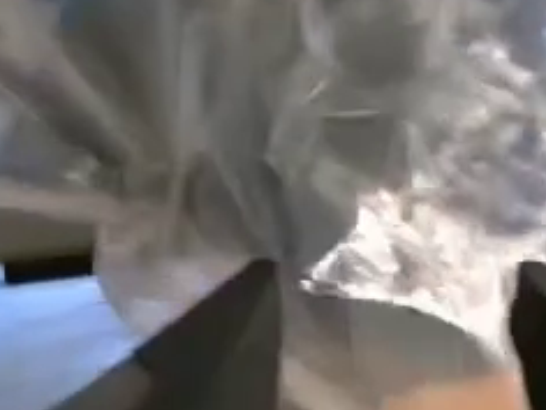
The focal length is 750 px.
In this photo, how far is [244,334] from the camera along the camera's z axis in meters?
0.081

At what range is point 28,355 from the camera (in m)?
2.335

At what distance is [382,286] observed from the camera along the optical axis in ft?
0.373

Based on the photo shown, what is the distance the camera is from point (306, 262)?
0.379 feet

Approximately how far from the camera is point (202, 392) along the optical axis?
0.069 meters

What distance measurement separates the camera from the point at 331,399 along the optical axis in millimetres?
122

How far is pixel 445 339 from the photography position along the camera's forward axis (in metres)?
0.115
